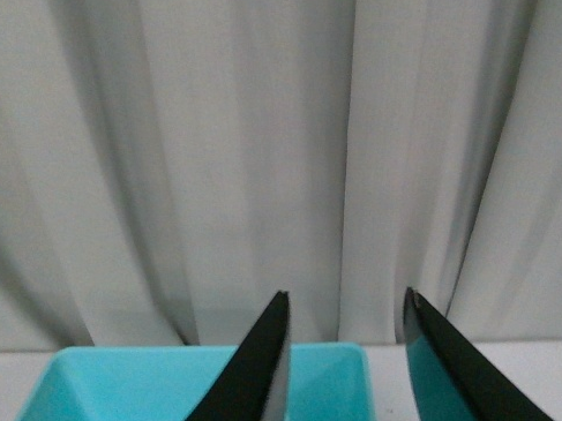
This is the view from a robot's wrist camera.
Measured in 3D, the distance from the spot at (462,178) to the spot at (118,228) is 27 centimetres.
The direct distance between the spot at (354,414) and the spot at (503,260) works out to 18 centimetres.
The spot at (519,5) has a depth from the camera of 29 centimetres.
